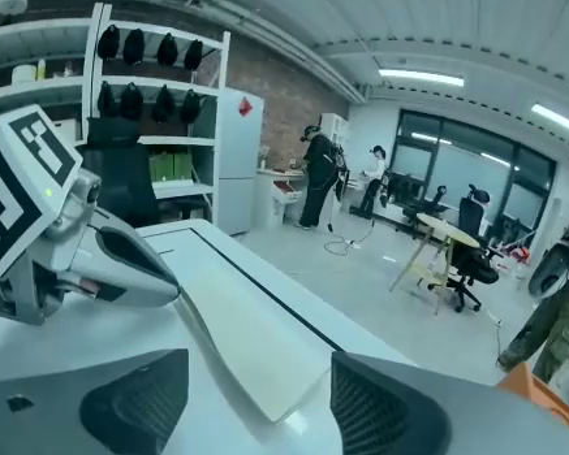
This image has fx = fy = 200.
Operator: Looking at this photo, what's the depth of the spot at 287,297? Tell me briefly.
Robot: I'd say 0.24 m.
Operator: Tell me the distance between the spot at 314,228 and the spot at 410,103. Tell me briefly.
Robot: Straight line: 3.76 m.
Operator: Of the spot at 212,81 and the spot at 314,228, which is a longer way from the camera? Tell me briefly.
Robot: That would be the spot at 314,228.
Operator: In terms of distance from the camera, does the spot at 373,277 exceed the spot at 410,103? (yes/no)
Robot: no
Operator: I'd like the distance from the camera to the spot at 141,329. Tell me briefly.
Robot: The depth is 0.14 m.
